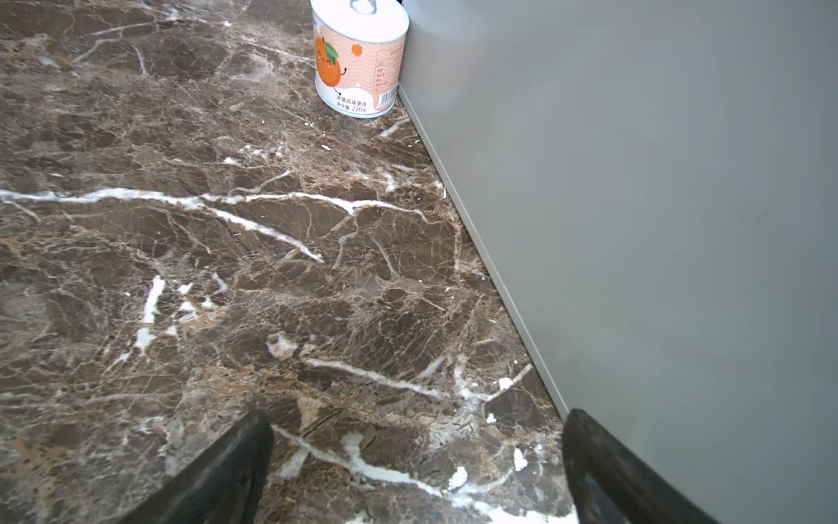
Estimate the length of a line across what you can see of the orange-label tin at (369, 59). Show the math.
Real span ≈ 7.0 cm
Edges: (315, 59), (402, 59)
Span in pixels = 402 - 315 = 87 px
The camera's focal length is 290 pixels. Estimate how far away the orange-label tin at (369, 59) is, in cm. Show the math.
Depth = focal length · real span / span in pixels = 290 · 7.0 / 87 = 23.3 cm
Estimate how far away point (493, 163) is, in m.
0.19
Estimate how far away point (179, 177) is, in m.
0.20
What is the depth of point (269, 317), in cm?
17.3
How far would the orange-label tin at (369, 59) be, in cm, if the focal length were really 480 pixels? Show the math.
Depth = focal length · real span / span in pixels = 480 · 7.0 / 87 = 38.6 cm
